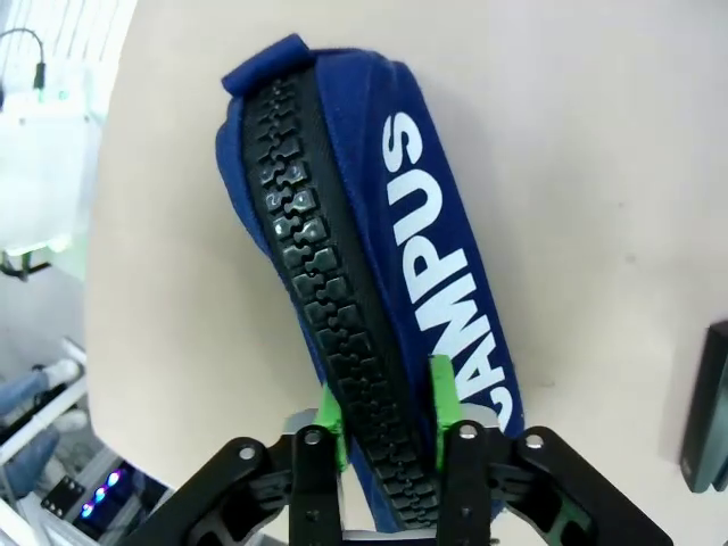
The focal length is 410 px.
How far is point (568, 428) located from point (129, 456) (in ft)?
1.082

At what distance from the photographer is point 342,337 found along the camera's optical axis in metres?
0.110

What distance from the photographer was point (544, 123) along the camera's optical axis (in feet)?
0.530

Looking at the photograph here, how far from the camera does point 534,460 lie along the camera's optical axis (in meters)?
0.087

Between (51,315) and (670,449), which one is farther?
(51,315)

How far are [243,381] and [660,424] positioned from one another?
0.841 feet

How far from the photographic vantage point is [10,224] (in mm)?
261

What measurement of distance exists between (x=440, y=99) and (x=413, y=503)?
6.27 inches

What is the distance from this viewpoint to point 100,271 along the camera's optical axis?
227 mm

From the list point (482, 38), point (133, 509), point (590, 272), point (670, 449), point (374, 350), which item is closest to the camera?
point (374, 350)

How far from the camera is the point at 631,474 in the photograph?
0.211 metres

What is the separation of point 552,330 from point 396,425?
0.375 ft

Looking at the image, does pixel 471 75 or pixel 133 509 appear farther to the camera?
pixel 133 509

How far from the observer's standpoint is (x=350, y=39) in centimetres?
16.4

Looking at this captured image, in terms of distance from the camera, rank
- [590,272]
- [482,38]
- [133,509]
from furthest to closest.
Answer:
[133,509] > [590,272] > [482,38]

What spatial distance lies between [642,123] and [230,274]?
8.63 inches

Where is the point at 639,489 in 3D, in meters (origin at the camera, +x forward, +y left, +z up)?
(0.214, -0.190, -0.143)

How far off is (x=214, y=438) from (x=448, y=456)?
0.212 metres

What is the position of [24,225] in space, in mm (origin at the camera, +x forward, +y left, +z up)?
(279, 303, 50)

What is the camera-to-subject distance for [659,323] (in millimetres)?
179

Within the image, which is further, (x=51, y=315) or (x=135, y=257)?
(x=51, y=315)

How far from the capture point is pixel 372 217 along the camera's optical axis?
0.377 ft

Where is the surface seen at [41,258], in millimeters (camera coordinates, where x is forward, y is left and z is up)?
(393, 390, 28)
